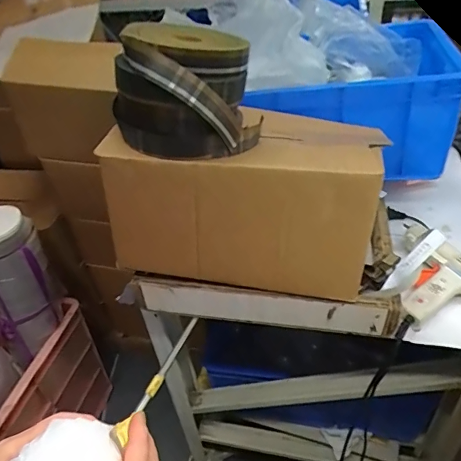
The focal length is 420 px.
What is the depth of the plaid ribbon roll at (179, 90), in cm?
52.9
